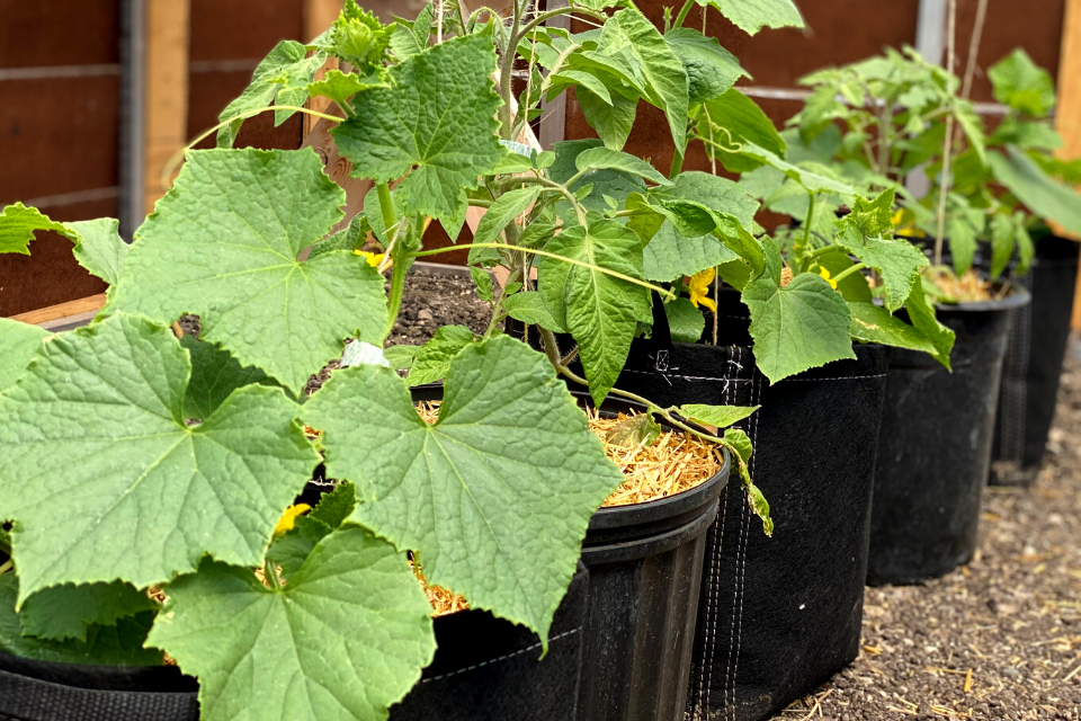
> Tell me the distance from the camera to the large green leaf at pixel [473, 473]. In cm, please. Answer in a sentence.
The large green leaf at pixel [473, 473] sits 88.0 cm from the camera.
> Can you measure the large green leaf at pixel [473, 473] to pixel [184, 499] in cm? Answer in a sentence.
The segment joining the large green leaf at pixel [473, 473] and pixel [184, 499] has a length of 14.3 cm.
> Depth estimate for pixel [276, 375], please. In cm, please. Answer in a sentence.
The z-distance from the camera to pixel [276, 375] is 86.6 cm.
